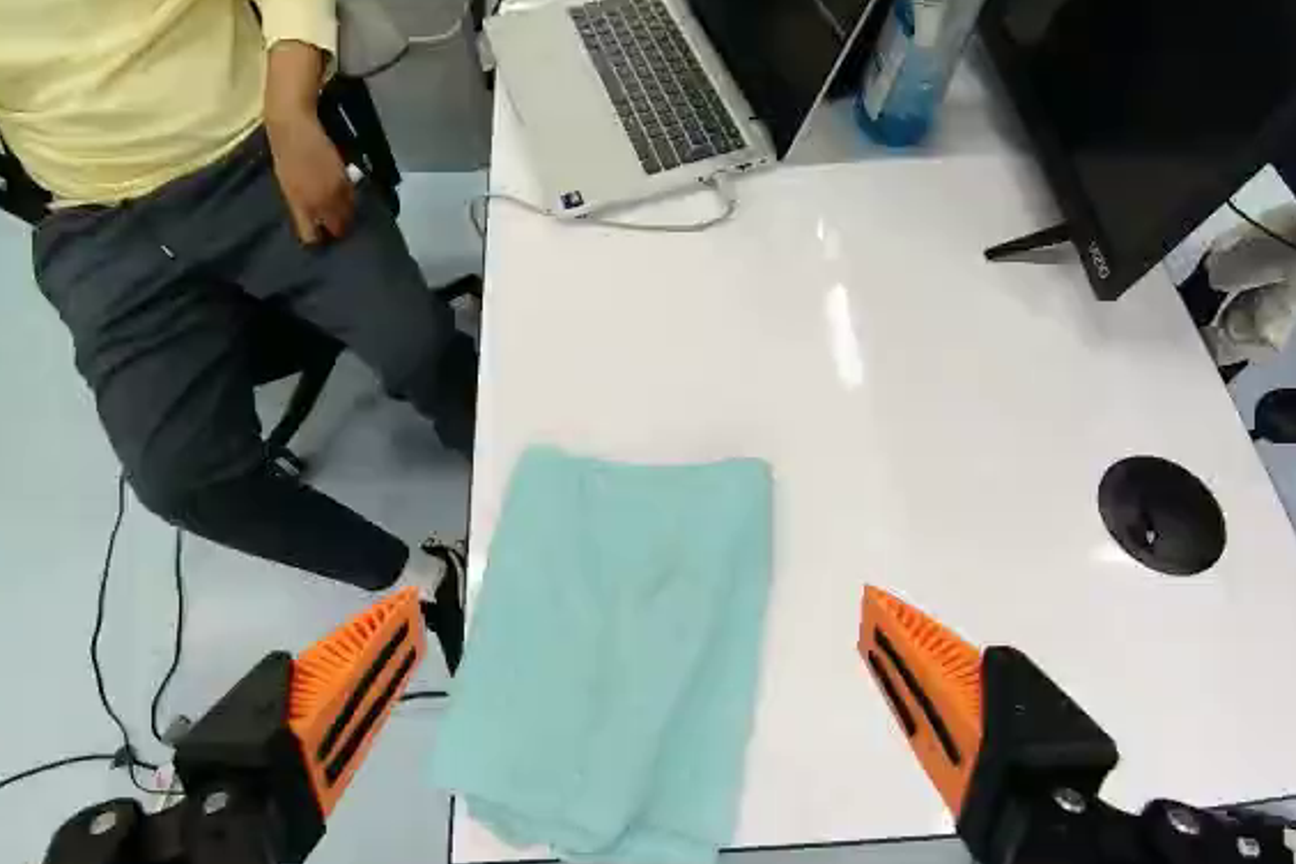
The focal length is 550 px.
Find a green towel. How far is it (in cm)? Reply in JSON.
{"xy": [594, 738], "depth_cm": 32.3}
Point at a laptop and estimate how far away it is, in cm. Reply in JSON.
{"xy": [649, 90], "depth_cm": 55.6}
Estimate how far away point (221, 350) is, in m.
0.74
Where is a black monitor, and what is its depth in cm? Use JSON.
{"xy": [1166, 42], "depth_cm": 33.9}
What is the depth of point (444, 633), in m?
1.06
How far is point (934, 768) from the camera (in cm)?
13.3
